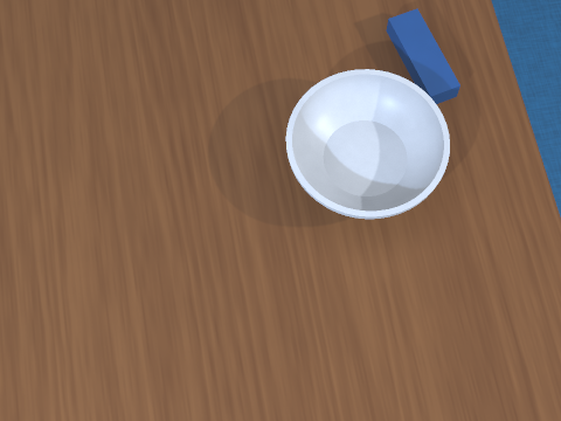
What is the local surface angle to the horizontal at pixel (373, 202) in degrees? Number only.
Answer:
36
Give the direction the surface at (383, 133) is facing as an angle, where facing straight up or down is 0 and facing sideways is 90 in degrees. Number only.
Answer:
0
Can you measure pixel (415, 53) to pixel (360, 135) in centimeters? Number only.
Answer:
9.0
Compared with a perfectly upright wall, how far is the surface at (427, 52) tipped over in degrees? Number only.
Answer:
90
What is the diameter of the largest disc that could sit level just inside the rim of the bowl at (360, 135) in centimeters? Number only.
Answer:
12.3
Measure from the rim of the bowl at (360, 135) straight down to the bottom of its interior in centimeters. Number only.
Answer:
3.2
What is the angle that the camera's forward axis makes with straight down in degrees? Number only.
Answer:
22
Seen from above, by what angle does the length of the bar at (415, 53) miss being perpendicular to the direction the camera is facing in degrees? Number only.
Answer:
67
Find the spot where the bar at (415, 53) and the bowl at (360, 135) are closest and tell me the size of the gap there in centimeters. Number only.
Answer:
1.5
